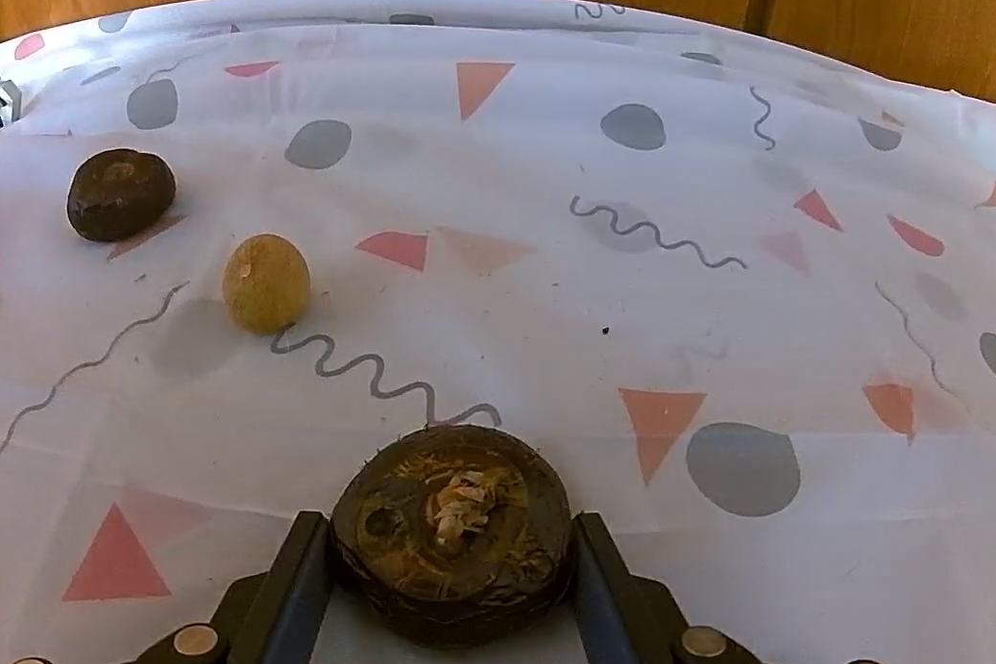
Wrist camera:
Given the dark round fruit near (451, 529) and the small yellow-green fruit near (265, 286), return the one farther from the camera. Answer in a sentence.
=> Between the dark round fruit near (451, 529) and the small yellow-green fruit near (265, 286), the more distant from the lens is the small yellow-green fruit.
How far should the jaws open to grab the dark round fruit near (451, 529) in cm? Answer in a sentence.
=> A gripper closing on the dark round fruit near (451, 529) needs an opening of about 4.3 centimeters.
